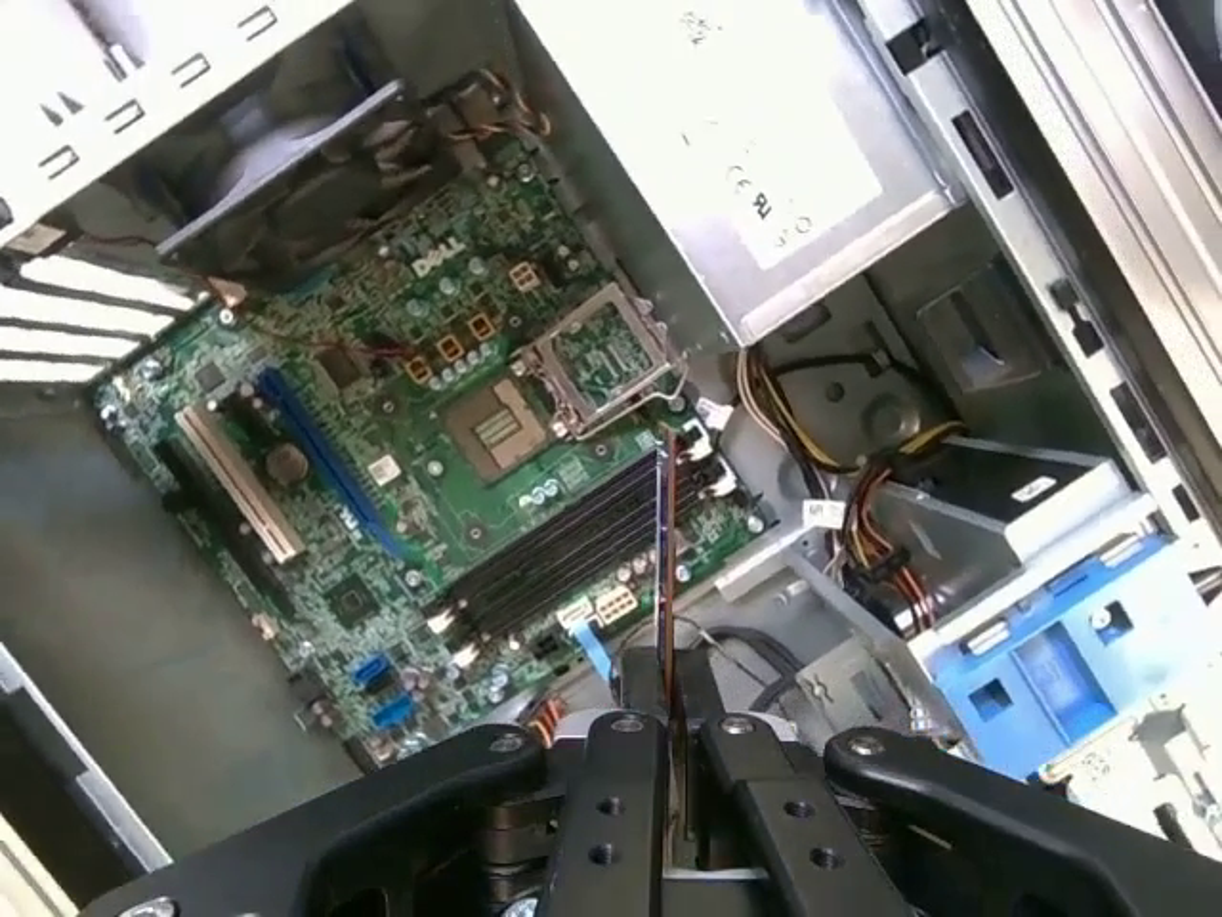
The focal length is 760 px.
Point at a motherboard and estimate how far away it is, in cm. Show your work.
Pixel: (401, 447)
Opposite edges: (238, 597), (656, 321)
Span in pixels = √((656 - 238)² + (597 - 321)²) = 501 px
True span ≈ 24.9 cm
Distance from the camera = focal length × true span / span in pixels = 760 × 24.9 / 501 = 37.8 cm
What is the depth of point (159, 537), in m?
0.359
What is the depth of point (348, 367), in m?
0.366
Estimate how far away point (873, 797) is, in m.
0.101
